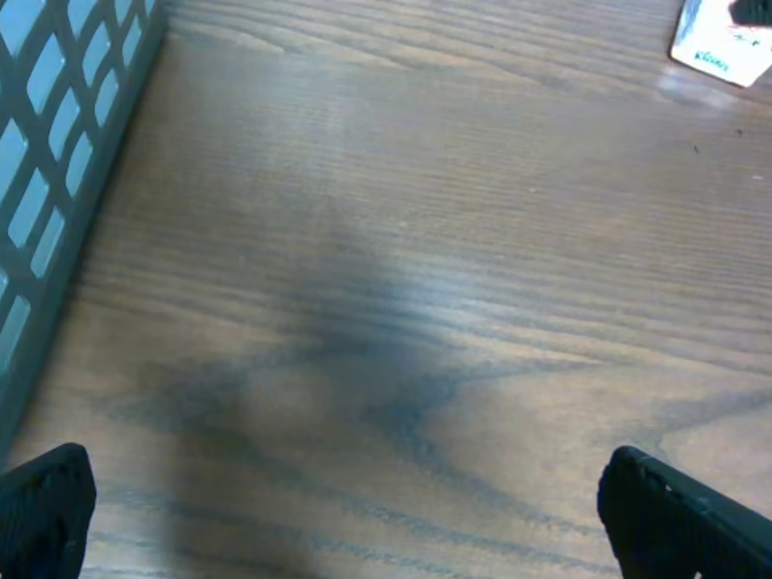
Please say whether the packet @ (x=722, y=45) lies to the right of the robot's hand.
Yes.

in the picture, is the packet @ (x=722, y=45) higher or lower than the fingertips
Higher.

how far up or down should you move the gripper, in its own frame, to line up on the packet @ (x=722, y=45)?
Up by 6.8 centimeters.

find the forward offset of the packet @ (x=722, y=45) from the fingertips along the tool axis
30.0 centimeters.

